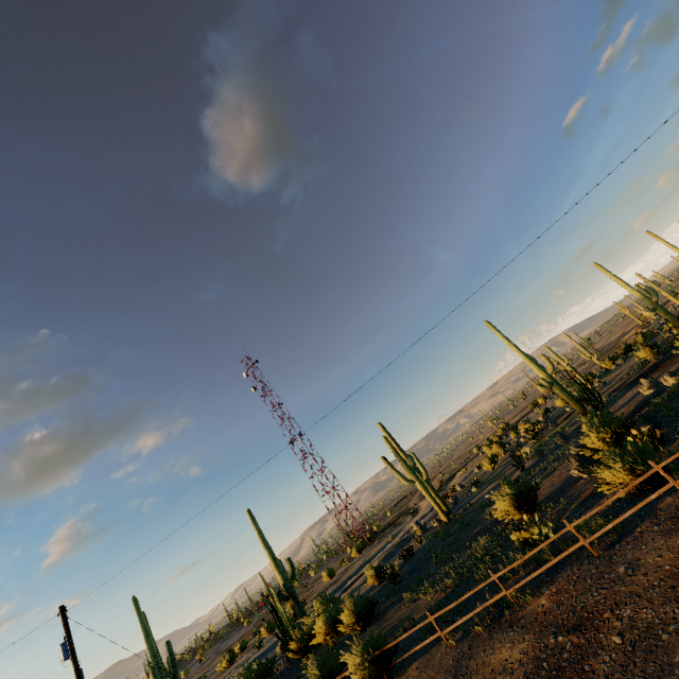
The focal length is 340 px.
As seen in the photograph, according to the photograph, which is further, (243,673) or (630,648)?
(243,673)

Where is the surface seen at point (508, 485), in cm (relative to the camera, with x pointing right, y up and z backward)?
(777, -670, -1559)

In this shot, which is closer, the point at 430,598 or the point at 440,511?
the point at 430,598

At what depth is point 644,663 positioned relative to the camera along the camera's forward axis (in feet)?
16.7

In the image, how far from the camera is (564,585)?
27.9 feet

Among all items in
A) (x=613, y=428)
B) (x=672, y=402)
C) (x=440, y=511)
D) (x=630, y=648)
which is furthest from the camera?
(x=440, y=511)

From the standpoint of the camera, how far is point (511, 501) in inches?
609

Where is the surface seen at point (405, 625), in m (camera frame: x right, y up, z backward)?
(2.78, -11.99, -14.24)

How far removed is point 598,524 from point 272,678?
21.9 meters

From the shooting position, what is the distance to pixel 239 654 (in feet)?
177

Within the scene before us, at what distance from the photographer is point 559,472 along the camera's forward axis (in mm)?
18531

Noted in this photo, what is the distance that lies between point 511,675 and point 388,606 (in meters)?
13.3

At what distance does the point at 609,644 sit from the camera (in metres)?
5.93

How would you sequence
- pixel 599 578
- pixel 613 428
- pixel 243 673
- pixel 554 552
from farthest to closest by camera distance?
1. pixel 243 673
2. pixel 613 428
3. pixel 554 552
4. pixel 599 578

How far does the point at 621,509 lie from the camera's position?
10.0 meters

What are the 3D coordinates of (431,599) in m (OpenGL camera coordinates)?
(3.97, -11.26, -14.67)

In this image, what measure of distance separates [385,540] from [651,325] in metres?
64.4

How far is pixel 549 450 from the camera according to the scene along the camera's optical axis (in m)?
25.9

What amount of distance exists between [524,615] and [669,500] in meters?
4.70

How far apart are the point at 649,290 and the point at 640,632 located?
3287 cm

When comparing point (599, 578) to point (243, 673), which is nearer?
point (599, 578)

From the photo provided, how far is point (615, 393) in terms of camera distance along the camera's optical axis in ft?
91.5

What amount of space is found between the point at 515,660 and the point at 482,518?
1583cm
